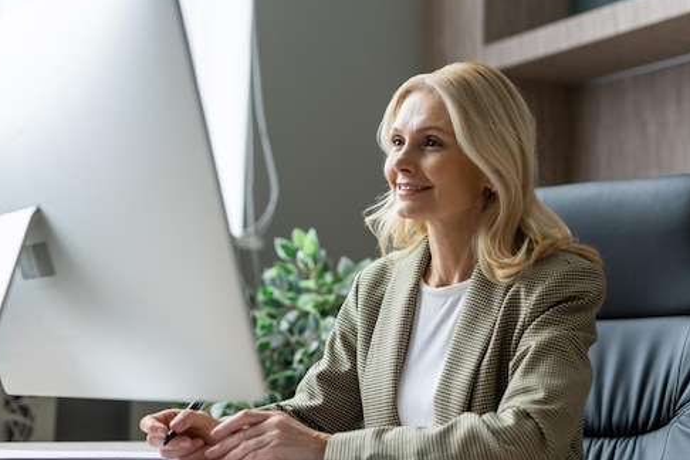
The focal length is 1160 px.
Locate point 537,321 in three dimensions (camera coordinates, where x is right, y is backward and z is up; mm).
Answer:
(256, -1543, -122)

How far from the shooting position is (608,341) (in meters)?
1.86

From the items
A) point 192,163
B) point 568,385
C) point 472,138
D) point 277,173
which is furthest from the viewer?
point 277,173

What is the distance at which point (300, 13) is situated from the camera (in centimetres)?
347

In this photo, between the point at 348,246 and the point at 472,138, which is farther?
the point at 348,246

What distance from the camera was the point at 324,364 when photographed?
70.9 inches

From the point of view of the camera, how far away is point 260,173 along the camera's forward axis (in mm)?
3349

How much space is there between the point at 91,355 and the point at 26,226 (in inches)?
5.9

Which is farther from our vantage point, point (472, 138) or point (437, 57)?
point (437, 57)

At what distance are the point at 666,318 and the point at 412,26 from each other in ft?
6.97

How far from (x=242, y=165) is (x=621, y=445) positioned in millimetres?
1752

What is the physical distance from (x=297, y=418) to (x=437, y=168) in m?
0.43

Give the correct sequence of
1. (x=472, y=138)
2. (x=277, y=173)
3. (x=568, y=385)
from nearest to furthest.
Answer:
1. (x=568, y=385)
2. (x=472, y=138)
3. (x=277, y=173)

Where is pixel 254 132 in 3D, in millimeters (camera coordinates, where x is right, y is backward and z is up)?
(-260, -3351, 281)

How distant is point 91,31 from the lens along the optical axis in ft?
3.63

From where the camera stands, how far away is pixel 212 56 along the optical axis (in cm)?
330

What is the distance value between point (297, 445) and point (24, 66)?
51cm

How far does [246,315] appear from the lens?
39.9 inches

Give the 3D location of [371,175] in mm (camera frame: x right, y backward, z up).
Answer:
(81, -3581, 169)

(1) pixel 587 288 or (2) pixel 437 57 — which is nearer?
(1) pixel 587 288

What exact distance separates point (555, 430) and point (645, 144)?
214 cm

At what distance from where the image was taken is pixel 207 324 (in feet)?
3.43

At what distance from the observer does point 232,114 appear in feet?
10.9
